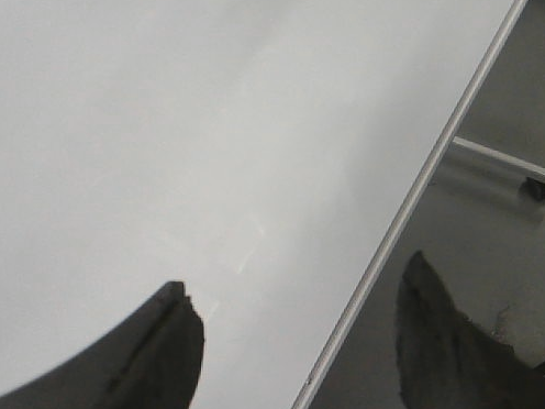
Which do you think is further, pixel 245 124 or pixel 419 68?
pixel 419 68

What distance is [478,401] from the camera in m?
0.08

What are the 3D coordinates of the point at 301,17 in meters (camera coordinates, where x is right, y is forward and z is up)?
(0.023, 0.431, 0.151)

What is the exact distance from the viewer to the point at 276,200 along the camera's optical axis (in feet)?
1.44

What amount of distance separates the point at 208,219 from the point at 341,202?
5.32 inches

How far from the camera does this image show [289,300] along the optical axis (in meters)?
0.46

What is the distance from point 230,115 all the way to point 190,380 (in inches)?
12.05

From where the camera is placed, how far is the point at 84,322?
359 mm

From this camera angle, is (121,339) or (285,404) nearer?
(121,339)

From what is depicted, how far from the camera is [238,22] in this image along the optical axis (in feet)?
1.31

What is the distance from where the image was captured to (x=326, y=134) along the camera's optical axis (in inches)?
18.19

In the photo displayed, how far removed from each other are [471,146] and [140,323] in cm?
121.8

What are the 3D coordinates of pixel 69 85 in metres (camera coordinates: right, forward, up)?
(-0.123, 0.336, 0.073)

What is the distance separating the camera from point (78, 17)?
33.4 centimetres

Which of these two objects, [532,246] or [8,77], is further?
[532,246]

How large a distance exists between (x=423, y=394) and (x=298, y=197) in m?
0.35

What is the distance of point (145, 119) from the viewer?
1.202 ft

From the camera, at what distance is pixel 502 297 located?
3.789 ft

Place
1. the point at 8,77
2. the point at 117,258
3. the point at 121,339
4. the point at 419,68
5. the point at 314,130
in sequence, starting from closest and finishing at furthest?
the point at 121,339
the point at 8,77
the point at 117,258
the point at 314,130
the point at 419,68

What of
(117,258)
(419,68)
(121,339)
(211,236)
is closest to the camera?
(121,339)

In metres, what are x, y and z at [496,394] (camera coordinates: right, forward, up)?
(0.031, 0.075, -0.027)

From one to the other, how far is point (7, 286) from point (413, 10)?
41.2 centimetres

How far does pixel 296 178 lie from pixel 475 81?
26.1cm
